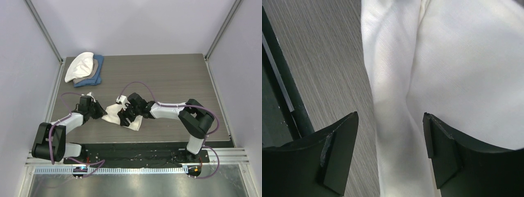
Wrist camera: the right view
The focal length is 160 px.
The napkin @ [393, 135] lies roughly 1.0 inches from the fingertips.
